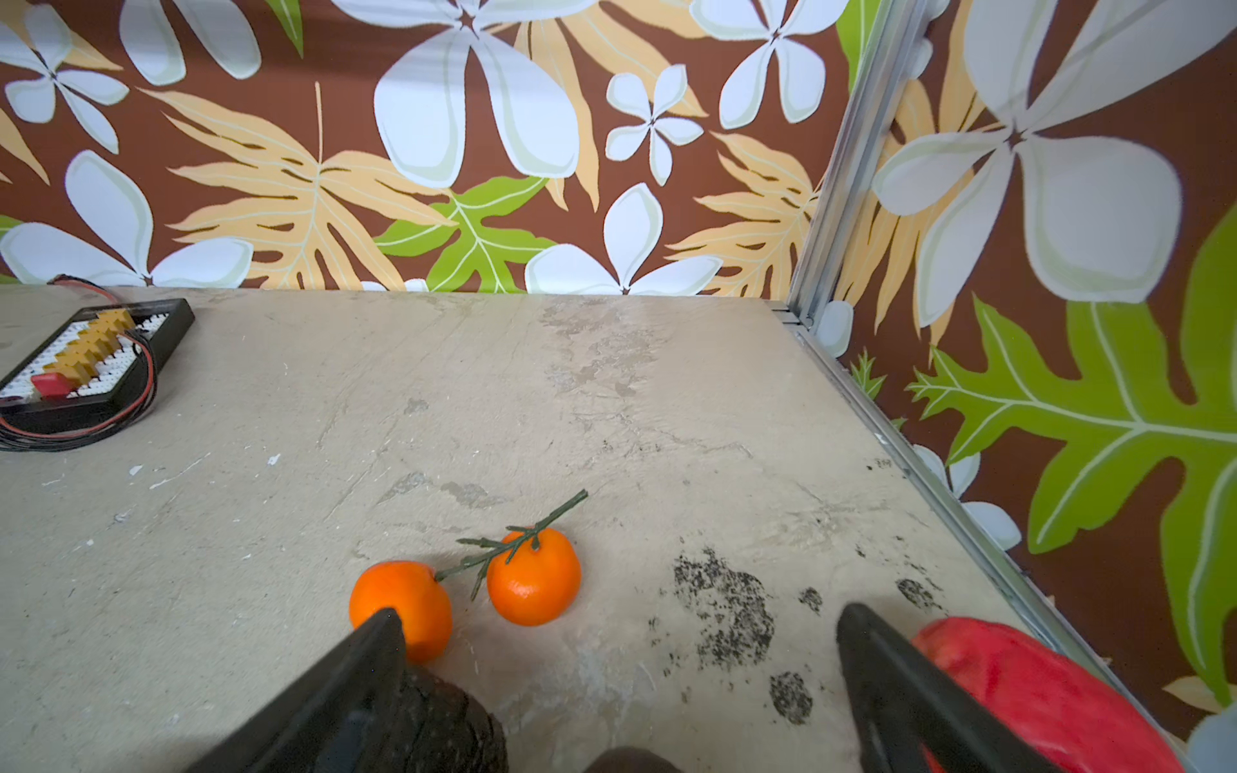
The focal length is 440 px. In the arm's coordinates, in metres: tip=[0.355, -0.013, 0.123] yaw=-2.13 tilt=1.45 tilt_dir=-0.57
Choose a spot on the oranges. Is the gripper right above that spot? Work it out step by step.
Oranges: pixel (533, 578)
Going straight down, the gripper lands: below the image
Error right in the image ≈ -0.029 m
Error up in the image ≈ 0.065 m
Image right, in the arm's axes = (cos(yaw), sin(yaw)) = (cos(-2.13), sin(-2.13)) = (-0.531, -0.848)
Image up, in the arm's axes = (-sin(yaw), cos(yaw)) = (0.848, -0.531)
Move = error right × image right + error up × image up = -0.029 × (-0.531, -0.848) + 0.065 × (0.848, -0.531) = (0.071, -0.010) m
Target = tip + move = (0.355, -0.013) + (0.071, -0.010) = (0.426, -0.023) m
Distance to move = √(0.071² + (-0.010)²) = 0.072 m
Lined up (within 0.02 m)? 0.072 ≥ 0.02, so no
